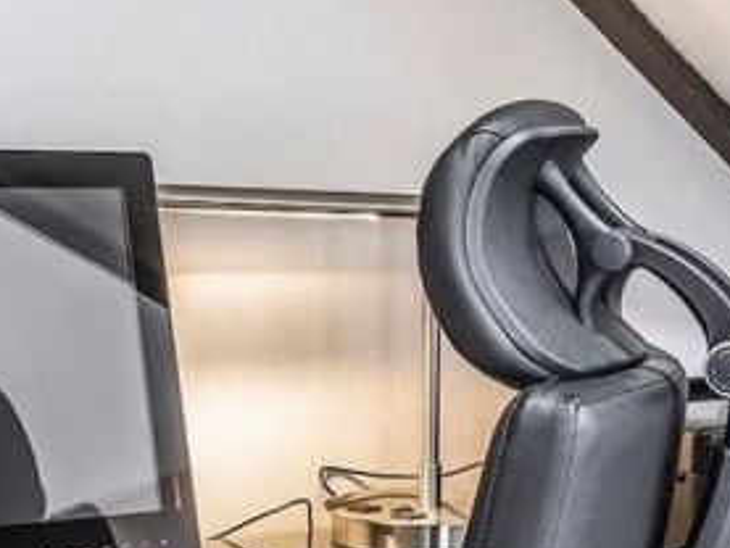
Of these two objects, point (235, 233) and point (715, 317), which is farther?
point (235, 233)

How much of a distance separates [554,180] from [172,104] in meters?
0.88

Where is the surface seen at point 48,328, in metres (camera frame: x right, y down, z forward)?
(-0.28, 0.05, 1.63)

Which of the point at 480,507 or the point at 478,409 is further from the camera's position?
the point at 478,409

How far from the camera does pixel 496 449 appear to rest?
1.03 m

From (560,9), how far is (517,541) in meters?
1.32

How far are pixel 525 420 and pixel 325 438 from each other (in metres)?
1.05

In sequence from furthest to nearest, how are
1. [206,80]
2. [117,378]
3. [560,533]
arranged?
1. [206,80]
2. [117,378]
3. [560,533]

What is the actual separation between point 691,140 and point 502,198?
1.33 meters

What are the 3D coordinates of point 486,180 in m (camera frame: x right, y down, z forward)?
(0.07, -0.05, 1.08)

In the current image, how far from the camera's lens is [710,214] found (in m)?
2.38

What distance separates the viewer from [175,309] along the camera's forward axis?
6.30ft

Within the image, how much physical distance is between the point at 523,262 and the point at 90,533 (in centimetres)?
63

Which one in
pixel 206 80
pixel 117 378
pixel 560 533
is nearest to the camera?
pixel 560 533

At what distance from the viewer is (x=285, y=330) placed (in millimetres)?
2015

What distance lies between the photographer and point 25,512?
1.57 meters

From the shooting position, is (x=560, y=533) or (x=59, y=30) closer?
(x=560, y=533)

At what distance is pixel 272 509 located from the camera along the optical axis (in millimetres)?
2001

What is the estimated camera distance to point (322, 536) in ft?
6.51

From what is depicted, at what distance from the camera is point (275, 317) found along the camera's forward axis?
78.9 inches

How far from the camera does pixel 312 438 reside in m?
2.04

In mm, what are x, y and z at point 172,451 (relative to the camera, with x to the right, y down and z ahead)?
(-172, 159, 1653)

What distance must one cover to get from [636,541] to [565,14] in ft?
4.15
